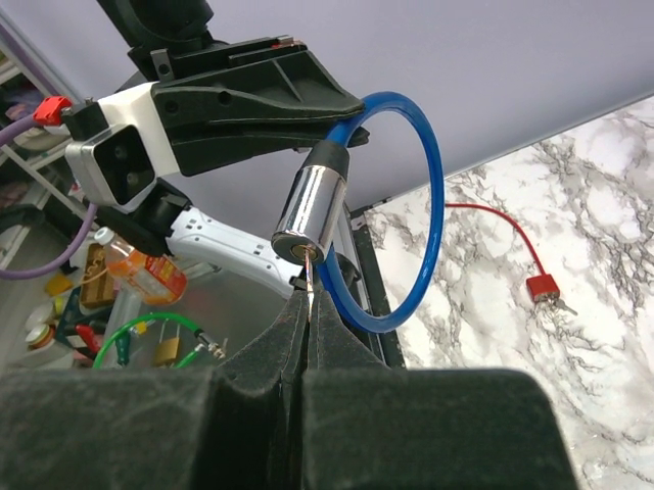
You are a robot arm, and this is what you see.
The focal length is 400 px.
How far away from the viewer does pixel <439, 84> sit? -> 689 mm
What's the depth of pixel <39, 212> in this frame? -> 2211 mm
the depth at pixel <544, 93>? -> 724 mm
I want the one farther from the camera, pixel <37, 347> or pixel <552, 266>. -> pixel <37, 347>
